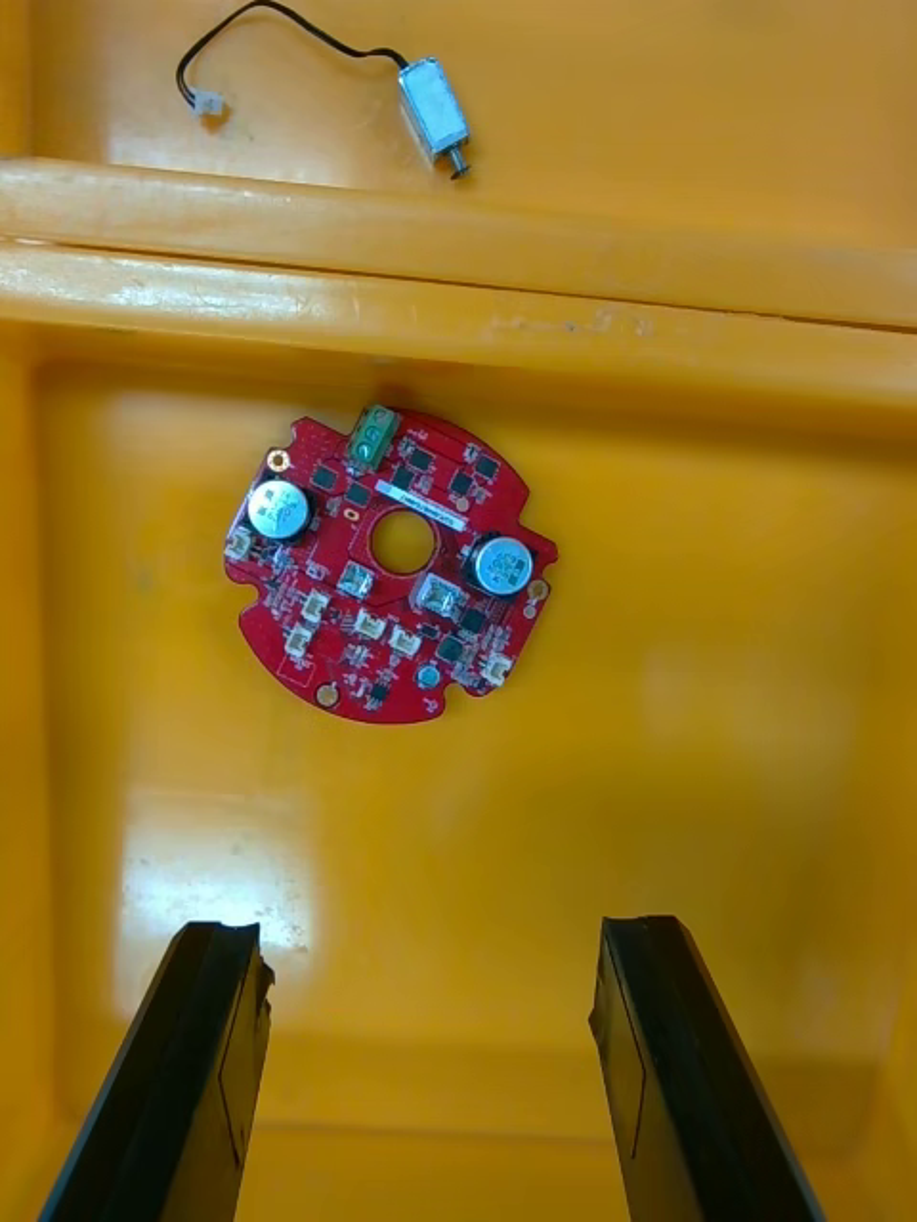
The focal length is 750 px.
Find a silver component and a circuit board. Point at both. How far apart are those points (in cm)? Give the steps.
Silver component: at (272, 506), depth ≈ 19.7 cm
Circuit board: at (323, 608), depth ≈ 21.3 cm
Offset in the image plane ≈ 2.9 cm
Depth offset = 21.3 − 19.7 = 1.6 cm
Total distance = √(offset in the image plane² + depth offset²) = √(2.9² + 1.6²) = 3.3 cm
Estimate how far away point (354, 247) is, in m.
0.147
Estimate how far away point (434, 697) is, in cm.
22.3
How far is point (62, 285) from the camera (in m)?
0.148
